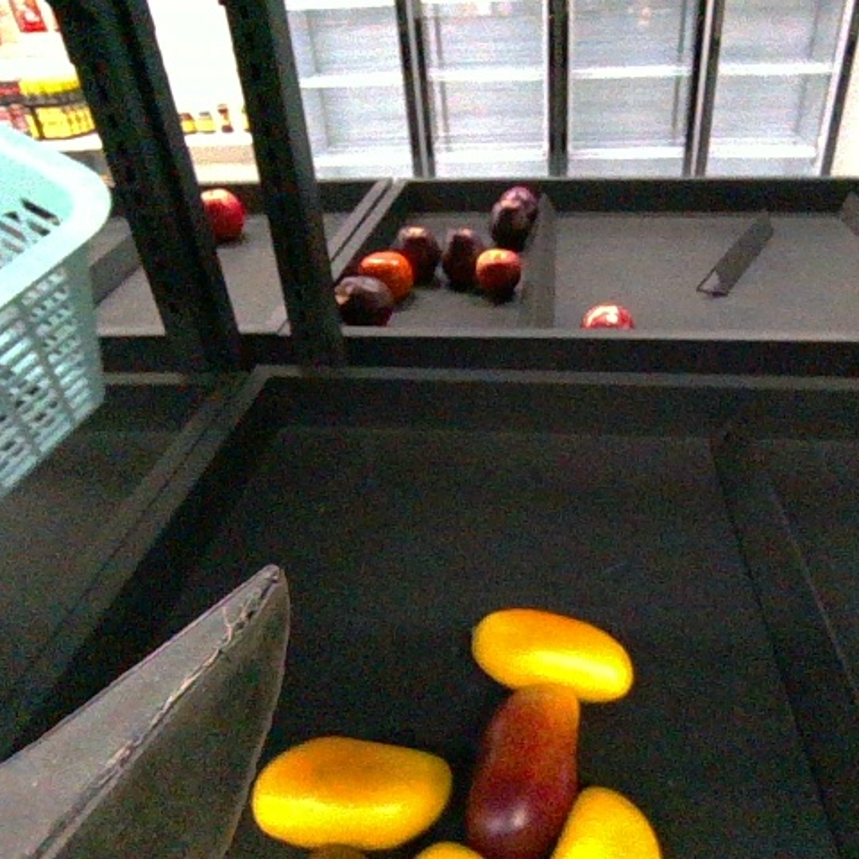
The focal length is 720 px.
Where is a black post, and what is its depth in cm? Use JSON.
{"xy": [260, 31], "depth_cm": 62.8}
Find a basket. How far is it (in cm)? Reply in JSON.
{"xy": [25, 213], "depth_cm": 43.9}
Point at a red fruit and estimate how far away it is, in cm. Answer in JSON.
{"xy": [518, 822], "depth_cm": 40.8}
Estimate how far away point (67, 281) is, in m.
0.40
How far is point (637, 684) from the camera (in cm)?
54.7
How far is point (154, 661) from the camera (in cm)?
7.7
